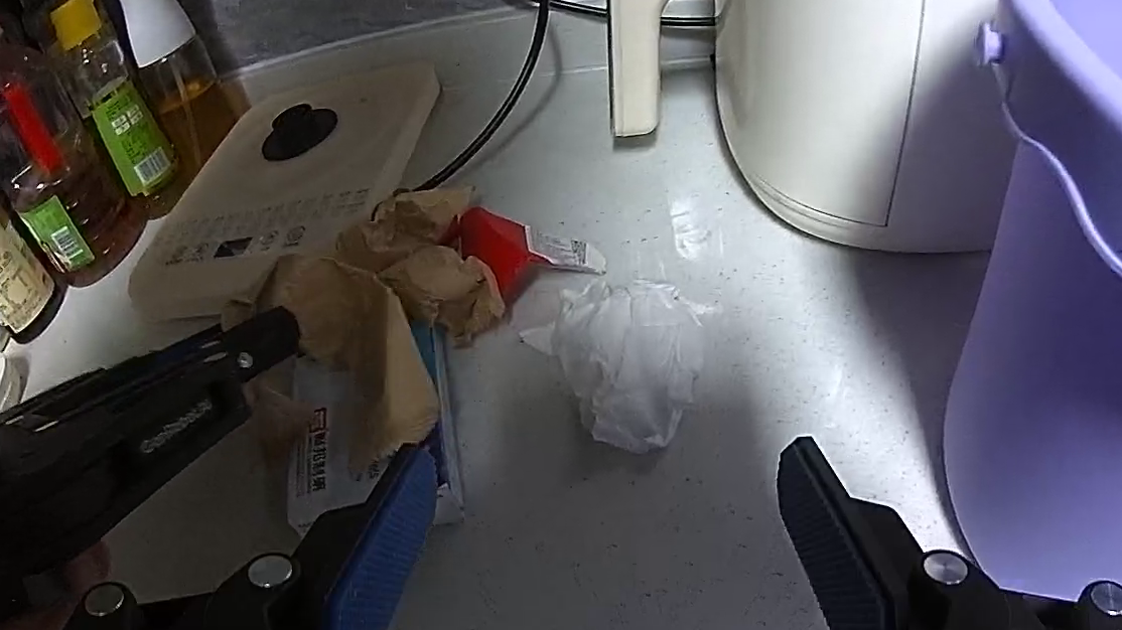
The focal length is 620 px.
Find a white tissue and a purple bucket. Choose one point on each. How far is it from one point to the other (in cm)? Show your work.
White tissue: pixel (629, 347), depth ≈ 22.9 cm
Purple bucket: pixel (1116, 387), depth ≈ 8.5 cm
Difference in the image plane ≈ 8.6 cm
Depth difference = 22.9 - 8.5 = 14.4 cm
Distance = √(difference in the image plane² + depth difference²) = √(8.6² + 14.4²) = 16.8 cm
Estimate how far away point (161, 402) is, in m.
0.113
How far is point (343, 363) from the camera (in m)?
0.227
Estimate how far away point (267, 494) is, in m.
0.222
